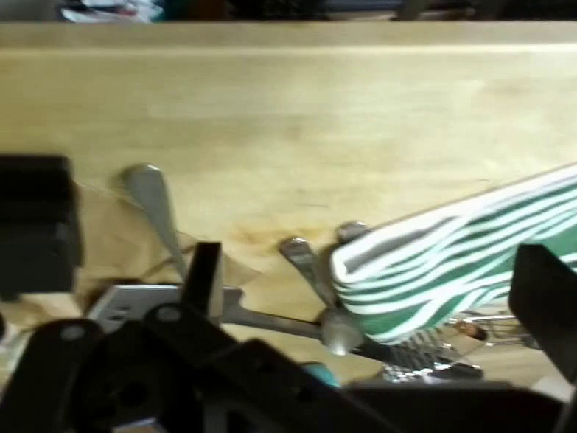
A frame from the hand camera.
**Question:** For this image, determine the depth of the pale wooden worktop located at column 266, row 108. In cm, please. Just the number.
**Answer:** 30.3

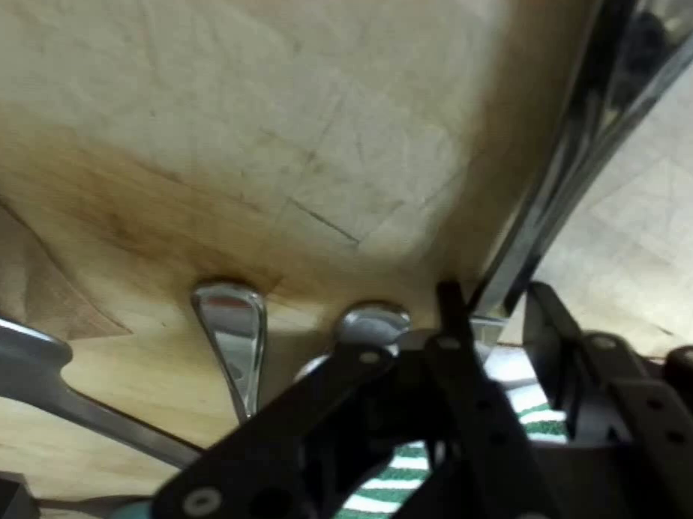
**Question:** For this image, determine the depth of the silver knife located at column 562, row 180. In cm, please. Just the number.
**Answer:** 11.8

